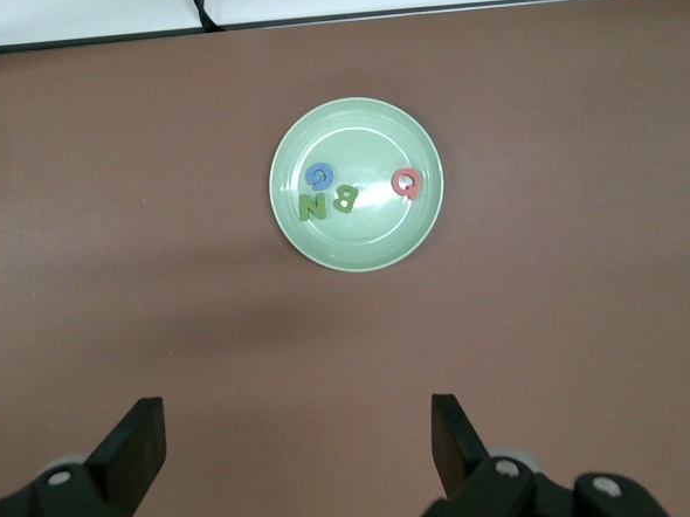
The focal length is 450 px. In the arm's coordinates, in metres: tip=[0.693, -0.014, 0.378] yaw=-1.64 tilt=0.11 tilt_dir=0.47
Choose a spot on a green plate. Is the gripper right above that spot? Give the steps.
Green plate: pixel (352, 209)
Spot straight below the gripper: (334, 281)
Offset right in the image: about 0.023 m
Offset up in the image: about 0.085 m
Image right, in the arm's axes = (cos(yaw), sin(yaw)) = (cos(-1.64), sin(-1.64)) = (-0.069, -0.998)
Image up, in the arm's axes = (-sin(yaw), cos(yaw)) = (0.998, -0.069)
Move = offset right * image right + offset up * image up = 0.023 * (-0.069, -0.998) + 0.085 * (0.998, -0.069) = (0.083, -0.029) m
New position = tip + move = (0.693, -0.014) + (0.083, -0.029) = (0.776, -0.043) m
Distance to move = sqrt(0.083^2 + (-0.029)^2) = 0.088 m
Lined up (within 0.02 m)? 0.088 >= 0.02, so no
